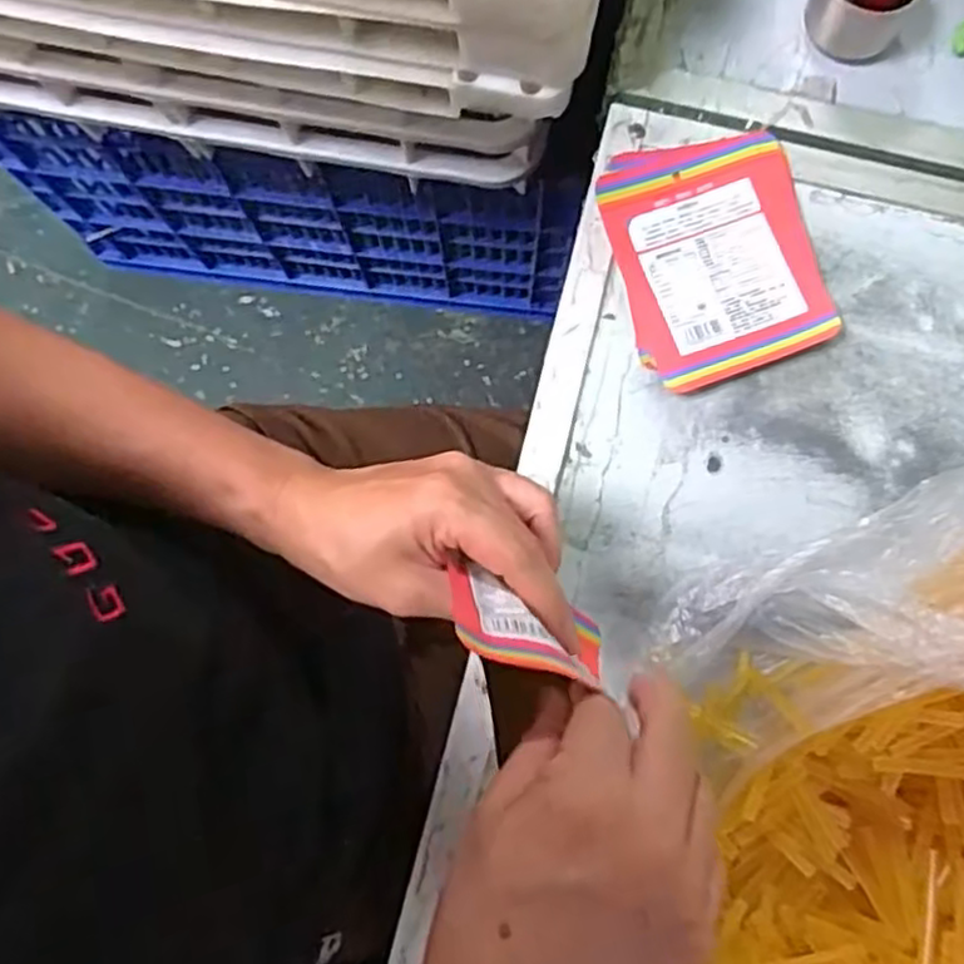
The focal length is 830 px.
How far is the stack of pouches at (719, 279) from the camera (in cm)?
51.2
